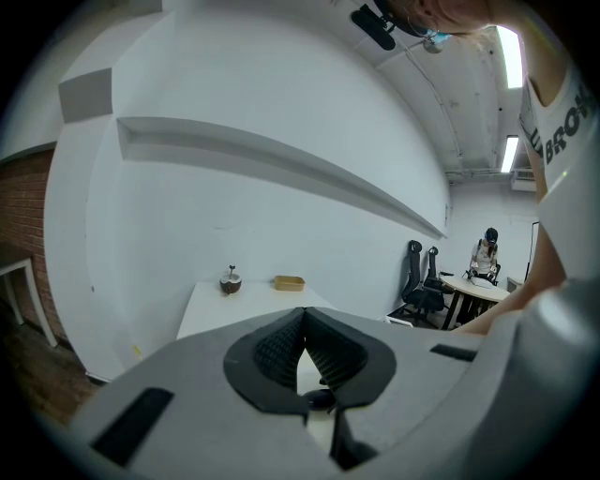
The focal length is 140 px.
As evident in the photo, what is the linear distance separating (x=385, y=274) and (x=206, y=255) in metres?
1.778

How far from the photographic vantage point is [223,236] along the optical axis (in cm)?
68.9

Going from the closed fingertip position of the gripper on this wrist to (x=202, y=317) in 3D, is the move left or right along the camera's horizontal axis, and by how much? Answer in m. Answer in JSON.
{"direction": "left", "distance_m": 0.360}

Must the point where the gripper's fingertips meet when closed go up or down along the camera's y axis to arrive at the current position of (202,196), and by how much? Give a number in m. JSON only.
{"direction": "up", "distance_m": 0.267}

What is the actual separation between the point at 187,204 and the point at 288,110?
2.407 ft

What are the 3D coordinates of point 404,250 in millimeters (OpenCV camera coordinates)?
(1434, 174, 1734)

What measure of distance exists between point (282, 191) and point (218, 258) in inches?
20.58

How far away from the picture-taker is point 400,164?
123.6 cm

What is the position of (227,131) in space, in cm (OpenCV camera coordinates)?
(-35.7, -50.9, 53.3)

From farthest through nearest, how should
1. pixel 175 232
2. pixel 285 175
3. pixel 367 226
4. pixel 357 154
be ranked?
pixel 367 226
pixel 357 154
pixel 285 175
pixel 175 232

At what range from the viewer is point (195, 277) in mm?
632

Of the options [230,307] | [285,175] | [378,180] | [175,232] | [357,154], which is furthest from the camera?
[378,180]

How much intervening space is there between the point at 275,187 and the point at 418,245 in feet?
7.277

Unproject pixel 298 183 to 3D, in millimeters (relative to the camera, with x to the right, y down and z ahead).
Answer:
(-23, -351, 863)

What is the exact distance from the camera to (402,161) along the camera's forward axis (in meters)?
1.256

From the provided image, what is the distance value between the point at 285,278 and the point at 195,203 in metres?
0.651

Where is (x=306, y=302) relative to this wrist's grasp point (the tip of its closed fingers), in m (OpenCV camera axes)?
(0.011, 0.265, 0.558)

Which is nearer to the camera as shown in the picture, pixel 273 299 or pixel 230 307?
pixel 230 307

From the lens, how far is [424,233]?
7.089ft

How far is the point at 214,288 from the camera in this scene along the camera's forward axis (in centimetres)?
62.2

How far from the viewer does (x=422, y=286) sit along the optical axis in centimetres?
200.4

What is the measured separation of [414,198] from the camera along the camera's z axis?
4.774 ft

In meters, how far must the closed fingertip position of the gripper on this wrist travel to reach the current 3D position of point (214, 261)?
0.742

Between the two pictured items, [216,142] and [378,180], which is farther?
[378,180]

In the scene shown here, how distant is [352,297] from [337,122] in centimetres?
147.3

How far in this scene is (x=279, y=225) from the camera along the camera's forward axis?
83.3cm

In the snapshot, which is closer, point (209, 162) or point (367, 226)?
point (209, 162)
